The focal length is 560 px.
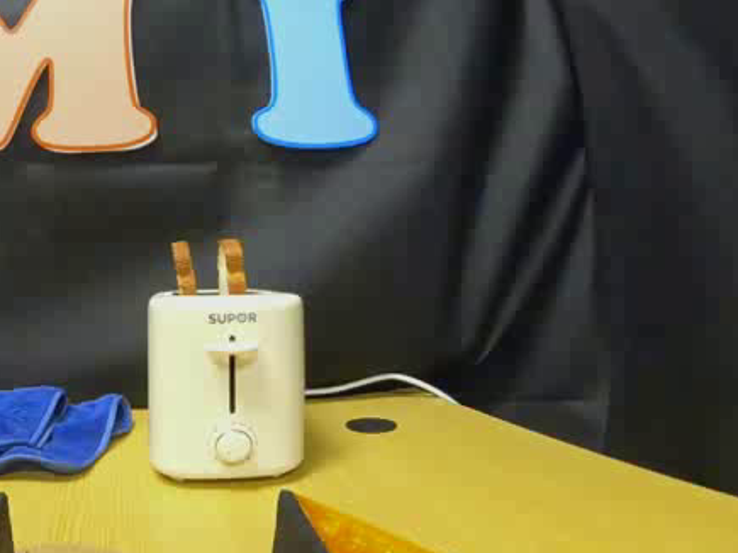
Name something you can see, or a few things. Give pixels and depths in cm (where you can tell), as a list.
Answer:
- wooden table [589, 528]
- white toaster [226, 385]: 40.5 cm

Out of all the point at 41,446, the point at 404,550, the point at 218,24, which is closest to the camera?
the point at 404,550

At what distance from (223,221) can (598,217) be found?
658 mm

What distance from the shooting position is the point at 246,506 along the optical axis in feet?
1.275

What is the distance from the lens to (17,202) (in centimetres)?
61.2

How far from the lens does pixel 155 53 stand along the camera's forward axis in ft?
2.184

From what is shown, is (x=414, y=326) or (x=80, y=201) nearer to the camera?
(x=80, y=201)

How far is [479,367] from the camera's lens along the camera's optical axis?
2.827ft

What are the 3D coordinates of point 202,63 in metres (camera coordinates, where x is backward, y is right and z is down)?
(-0.697, -0.215, -0.346)

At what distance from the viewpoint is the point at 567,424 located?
838mm

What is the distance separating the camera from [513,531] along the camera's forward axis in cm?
34.9

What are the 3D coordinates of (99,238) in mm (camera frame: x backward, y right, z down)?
(-670, -362, -60)

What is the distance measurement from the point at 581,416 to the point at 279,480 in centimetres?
61.2

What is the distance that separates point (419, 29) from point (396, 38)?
5.1 cm

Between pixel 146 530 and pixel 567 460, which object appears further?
pixel 567 460

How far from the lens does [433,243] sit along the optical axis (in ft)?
2.725

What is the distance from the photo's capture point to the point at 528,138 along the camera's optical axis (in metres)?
0.892

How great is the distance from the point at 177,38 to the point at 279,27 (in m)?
0.155
